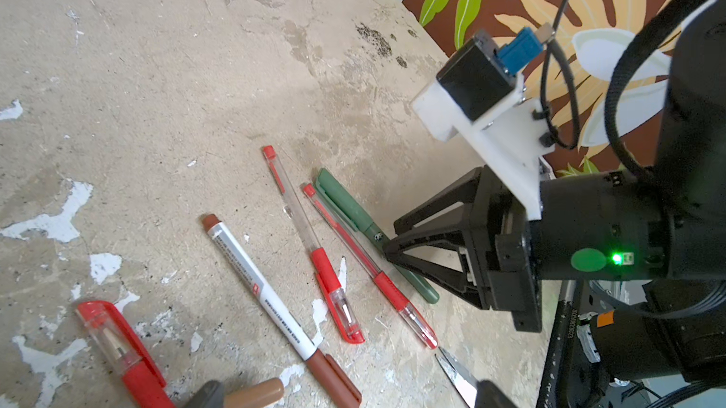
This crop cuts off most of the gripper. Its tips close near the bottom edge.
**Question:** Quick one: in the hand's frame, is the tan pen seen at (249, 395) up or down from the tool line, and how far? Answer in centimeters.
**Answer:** 5.1 down

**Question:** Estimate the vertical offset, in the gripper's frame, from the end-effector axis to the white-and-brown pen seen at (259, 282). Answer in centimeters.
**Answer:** 3.0 down

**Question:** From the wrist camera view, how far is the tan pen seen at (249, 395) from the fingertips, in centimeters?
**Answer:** 8.0

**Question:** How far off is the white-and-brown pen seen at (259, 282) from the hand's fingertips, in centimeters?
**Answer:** 11.0

